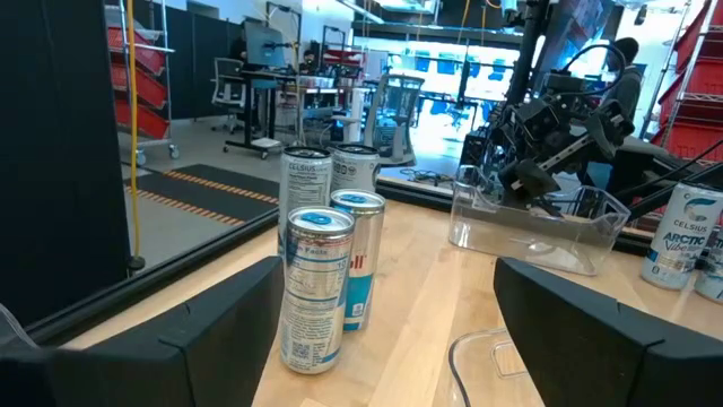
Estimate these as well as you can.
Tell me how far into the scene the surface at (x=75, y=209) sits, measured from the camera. About 1.049 m.
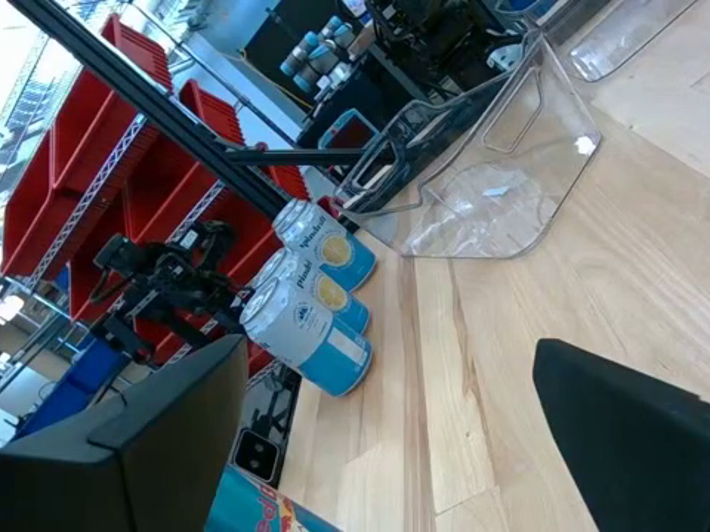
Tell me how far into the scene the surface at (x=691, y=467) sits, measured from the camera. About 0.065 m.
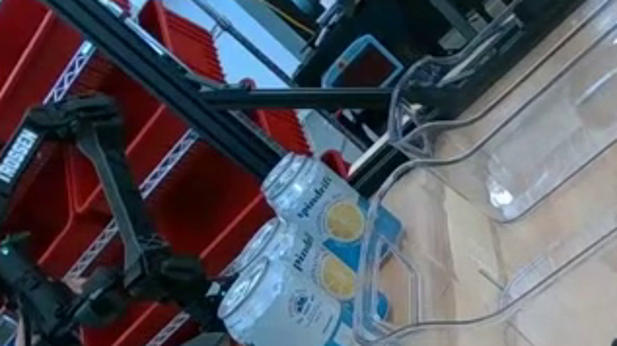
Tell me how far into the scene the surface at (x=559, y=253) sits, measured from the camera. About 0.379 m.
